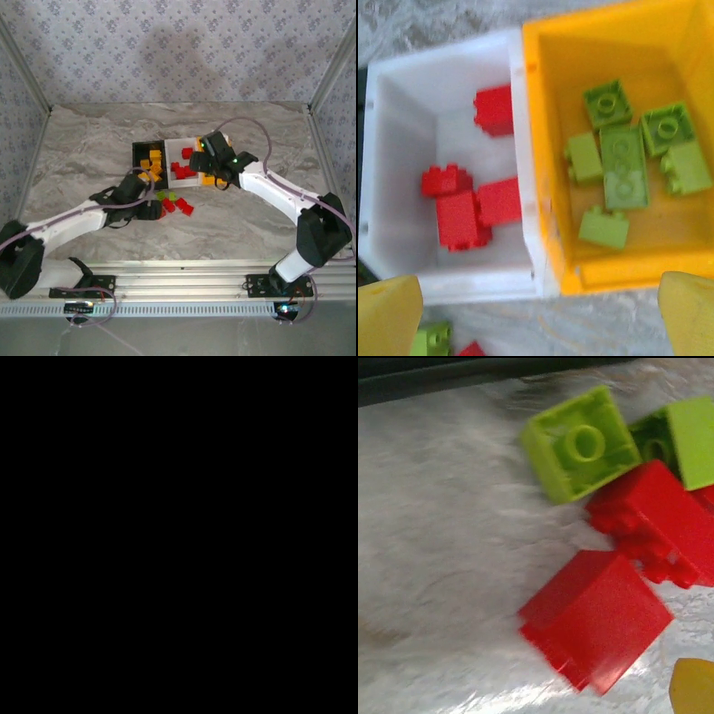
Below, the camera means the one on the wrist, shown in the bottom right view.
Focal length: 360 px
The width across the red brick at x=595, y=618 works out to 4 cm.
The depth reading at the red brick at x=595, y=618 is 12 cm.
